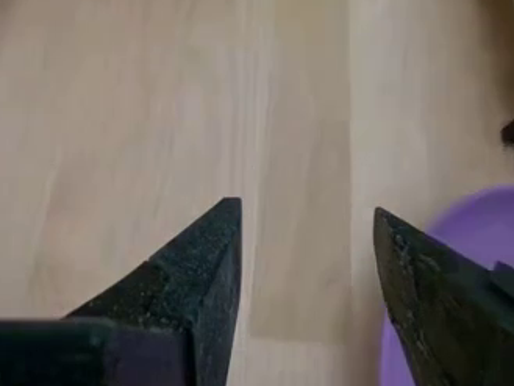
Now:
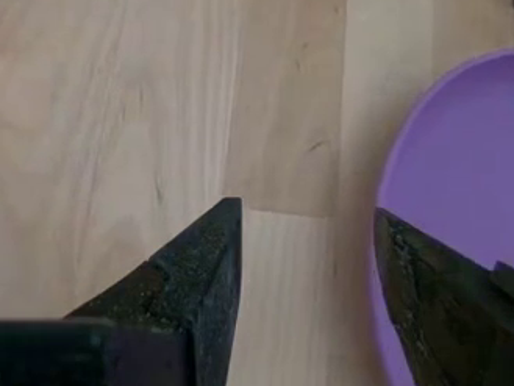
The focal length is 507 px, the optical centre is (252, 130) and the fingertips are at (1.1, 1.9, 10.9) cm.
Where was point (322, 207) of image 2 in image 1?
[338, 336]
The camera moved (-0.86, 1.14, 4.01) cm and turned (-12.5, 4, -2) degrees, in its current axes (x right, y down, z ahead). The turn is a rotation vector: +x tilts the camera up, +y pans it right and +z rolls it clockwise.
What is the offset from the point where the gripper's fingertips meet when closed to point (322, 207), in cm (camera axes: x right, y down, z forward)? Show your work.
In image 1: (338, 336)
Lens distortion: small
With the camera's turn undone = (338, 336) rotated by (12.5, -4, 2) degrees = (293, 217)
Parallax in x = 293 - 322 = -29 px
Pixels from centre = 293 - 252 = 41 px
Depth = (focal length * move right - pixels from centre * move ahead) / parallax = (507 * (-0.86) - 41 * 4.01) / (-29) = (-436.02 - 164.41) / (-29) = -600.43 / (-29) = 20.7 cm
Right of the camera = (x - centre x) * depth / focal length = (322 - 252) * 20.7 / 507 = 2.9 cm
Down from the camera = (y - centre y) * depth / focal length = (207 - 130) * 20.7 / 507 = 3.1 cm
From the fingertips = (right, down, depth) - fingertips = (2.9, 3.1, 20.7) - (1.1, 1.9, 10.9) = (1.8, 1.2, 9.8) cm
Would the fingertips close on that exact spot? no
